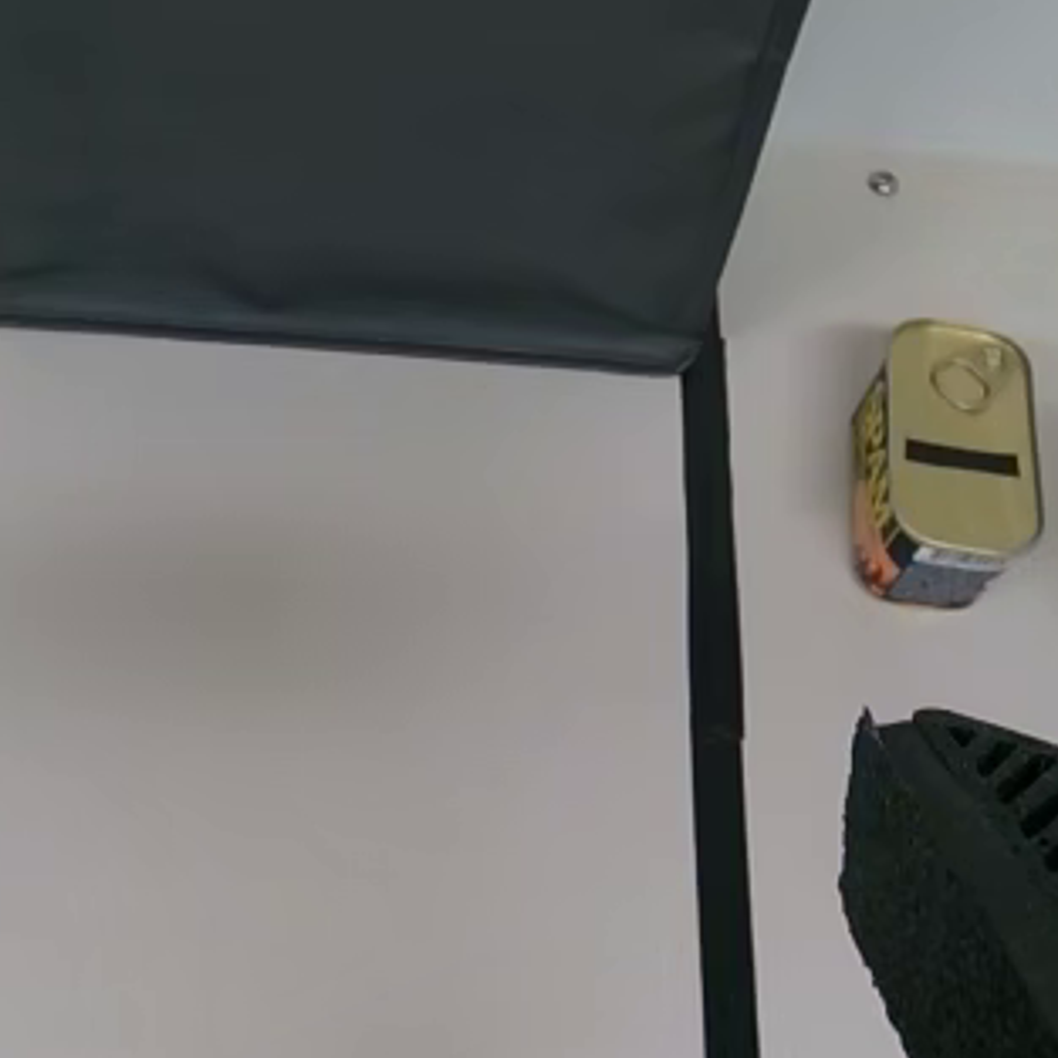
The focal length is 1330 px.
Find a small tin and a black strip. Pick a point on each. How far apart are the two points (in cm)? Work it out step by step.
Small tin: pixel (948, 474), depth ≈ 47.8 cm
Black strip: pixel (708, 481), depth ≈ 52.3 cm
Offset across the image ≈ 7.9 cm
Depth offset = 52.3 − 47.8 = 4.5 cm
Distance = √(offset across the image² + depth offset²) = √(7.9² + 4.5²) = 9.1 cm
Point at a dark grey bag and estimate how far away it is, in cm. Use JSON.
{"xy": [363, 103], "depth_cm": 43.3}
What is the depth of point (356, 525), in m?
0.503
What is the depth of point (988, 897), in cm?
8.8
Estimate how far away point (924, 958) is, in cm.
9.7
